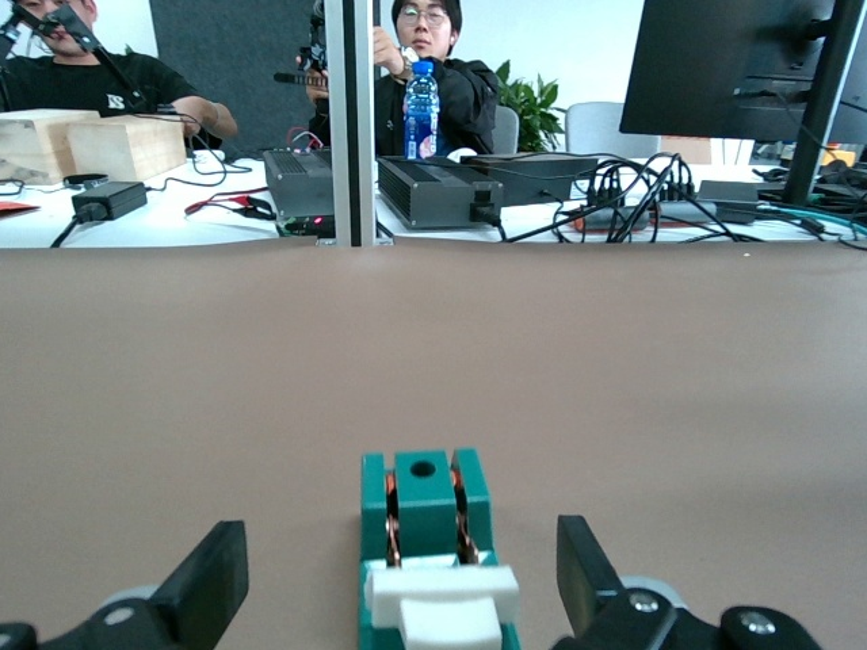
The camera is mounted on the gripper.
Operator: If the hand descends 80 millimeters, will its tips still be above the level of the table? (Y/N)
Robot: N.
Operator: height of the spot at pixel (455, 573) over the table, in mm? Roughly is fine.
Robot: 52
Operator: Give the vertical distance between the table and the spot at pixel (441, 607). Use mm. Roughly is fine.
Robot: 51
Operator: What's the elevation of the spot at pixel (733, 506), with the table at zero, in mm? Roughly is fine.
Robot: 0
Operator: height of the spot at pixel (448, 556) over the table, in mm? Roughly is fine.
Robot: 33
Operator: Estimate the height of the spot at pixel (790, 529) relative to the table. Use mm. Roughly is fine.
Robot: 0
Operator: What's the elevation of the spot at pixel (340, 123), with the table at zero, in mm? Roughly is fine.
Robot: 123
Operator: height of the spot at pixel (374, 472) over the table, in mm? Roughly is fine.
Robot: 46
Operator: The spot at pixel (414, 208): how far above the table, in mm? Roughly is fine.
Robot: 23
